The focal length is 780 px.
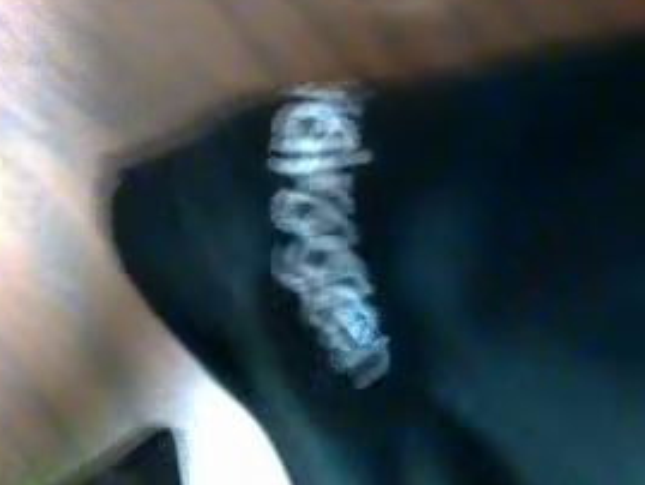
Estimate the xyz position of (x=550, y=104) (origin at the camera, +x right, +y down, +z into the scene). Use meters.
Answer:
(0.029, -0.017, 0.094)

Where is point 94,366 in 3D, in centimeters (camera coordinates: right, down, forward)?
(-3.9, 2.2, 14.8)

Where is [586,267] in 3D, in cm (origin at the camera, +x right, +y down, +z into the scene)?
(3.5, 0.3, 9.9)

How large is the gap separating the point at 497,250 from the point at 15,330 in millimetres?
95

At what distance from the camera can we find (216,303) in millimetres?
129

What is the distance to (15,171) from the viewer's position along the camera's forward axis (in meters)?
0.141

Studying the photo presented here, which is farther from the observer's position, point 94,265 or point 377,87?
point 94,265

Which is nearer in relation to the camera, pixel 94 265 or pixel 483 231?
pixel 483 231

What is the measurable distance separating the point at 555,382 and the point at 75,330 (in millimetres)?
86

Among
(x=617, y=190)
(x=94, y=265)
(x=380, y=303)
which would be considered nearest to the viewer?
(x=617, y=190)

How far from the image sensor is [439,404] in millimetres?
117

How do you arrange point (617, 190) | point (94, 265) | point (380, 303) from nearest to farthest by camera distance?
point (617, 190)
point (380, 303)
point (94, 265)

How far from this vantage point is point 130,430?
0.151 meters

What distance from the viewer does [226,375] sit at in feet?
0.439

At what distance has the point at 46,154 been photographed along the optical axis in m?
0.136

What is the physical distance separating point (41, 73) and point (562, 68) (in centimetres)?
8.3

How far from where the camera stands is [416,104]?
0.102 meters

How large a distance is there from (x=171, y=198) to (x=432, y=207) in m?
0.044

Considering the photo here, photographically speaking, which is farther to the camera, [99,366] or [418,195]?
[99,366]

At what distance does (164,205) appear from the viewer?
12.8 cm

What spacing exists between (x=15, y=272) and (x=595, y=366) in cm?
10.2

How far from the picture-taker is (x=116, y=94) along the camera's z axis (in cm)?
12.6
